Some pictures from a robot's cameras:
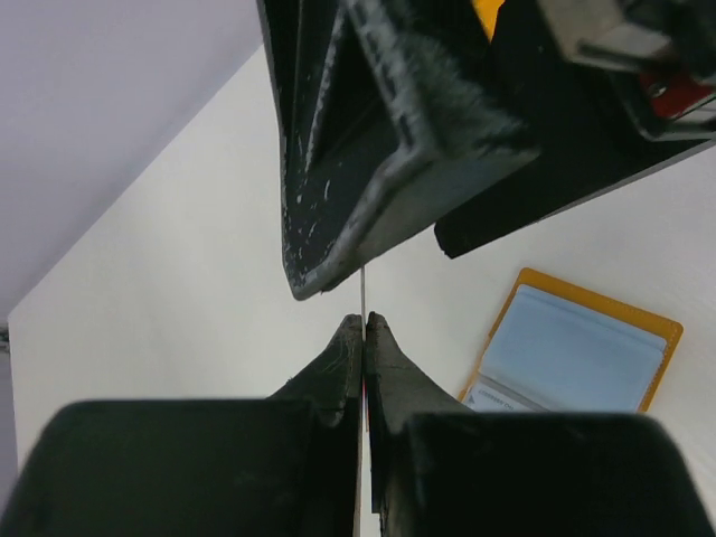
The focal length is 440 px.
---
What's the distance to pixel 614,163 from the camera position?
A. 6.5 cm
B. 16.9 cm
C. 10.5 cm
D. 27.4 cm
C
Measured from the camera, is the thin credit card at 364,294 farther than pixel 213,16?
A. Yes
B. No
B
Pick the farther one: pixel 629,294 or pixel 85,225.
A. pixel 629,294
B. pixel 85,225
B
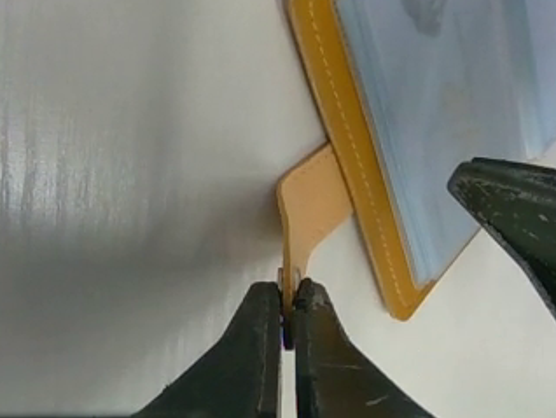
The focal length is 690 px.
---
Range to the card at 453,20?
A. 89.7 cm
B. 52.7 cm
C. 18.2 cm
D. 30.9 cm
C
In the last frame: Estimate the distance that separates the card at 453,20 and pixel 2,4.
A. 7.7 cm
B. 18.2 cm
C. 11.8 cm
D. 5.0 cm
C
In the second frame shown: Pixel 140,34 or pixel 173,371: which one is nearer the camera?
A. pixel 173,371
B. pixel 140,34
B
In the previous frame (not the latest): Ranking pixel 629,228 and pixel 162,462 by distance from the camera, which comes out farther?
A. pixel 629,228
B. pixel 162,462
A
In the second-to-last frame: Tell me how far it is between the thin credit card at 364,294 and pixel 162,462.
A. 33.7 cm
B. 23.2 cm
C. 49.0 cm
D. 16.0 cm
A
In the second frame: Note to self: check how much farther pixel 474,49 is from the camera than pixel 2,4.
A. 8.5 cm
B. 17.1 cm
A
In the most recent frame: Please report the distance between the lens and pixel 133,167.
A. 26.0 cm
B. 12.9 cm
B
